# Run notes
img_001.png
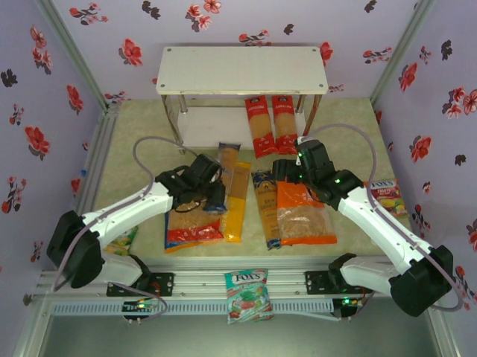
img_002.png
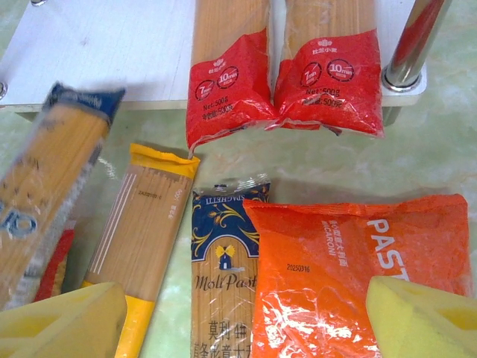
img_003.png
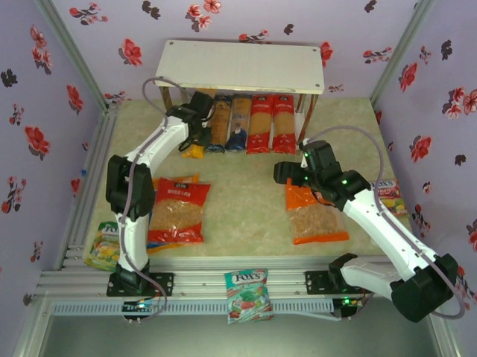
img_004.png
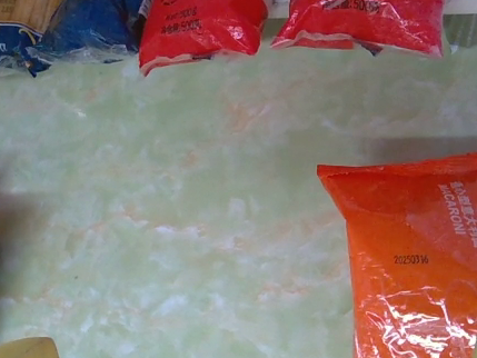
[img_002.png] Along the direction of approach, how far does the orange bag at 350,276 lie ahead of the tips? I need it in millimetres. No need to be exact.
87 millimeters

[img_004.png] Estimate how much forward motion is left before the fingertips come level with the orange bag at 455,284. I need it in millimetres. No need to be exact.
95 millimeters

